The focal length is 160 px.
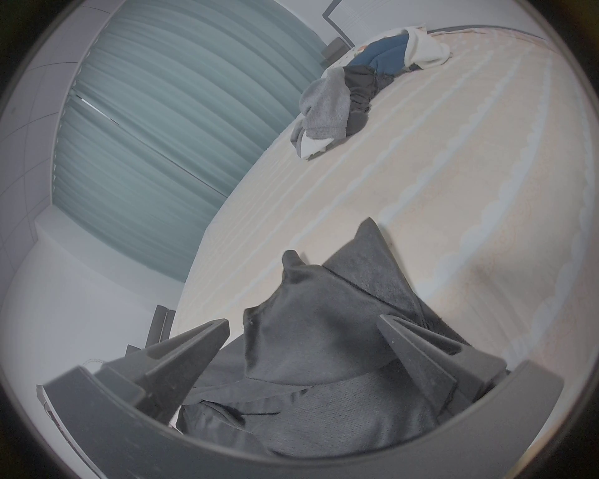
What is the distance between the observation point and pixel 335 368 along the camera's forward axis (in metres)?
0.10

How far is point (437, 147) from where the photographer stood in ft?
0.44

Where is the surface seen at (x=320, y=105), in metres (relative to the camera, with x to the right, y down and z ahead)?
(0.040, -0.253, 0.250)

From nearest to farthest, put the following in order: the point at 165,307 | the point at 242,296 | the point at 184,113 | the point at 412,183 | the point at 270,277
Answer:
1. the point at 412,183
2. the point at 270,277
3. the point at 242,296
4. the point at 184,113
5. the point at 165,307

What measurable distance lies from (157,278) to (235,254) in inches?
98.88

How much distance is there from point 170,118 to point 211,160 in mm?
586

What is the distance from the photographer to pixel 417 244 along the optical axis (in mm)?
117

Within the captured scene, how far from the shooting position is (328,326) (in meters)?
0.12

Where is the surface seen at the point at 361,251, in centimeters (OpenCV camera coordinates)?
(5.3, 1.0, 13.3)

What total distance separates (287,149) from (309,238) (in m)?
0.52

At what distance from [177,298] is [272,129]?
2581mm

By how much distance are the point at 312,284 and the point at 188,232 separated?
2170mm

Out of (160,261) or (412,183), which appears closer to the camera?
(412,183)

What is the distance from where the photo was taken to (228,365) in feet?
0.65

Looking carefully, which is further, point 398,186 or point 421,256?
point 398,186

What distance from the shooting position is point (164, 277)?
6.724ft

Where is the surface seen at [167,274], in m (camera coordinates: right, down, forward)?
(-2.086, 0.550, 2.087)

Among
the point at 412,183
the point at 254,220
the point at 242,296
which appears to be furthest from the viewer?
the point at 254,220

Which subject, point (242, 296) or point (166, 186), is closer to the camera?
point (242, 296)

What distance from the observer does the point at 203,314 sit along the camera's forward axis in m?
0.41

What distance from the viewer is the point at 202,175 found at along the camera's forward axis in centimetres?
141.7

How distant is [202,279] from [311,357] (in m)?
0.67

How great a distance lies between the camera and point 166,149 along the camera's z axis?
1157 mm
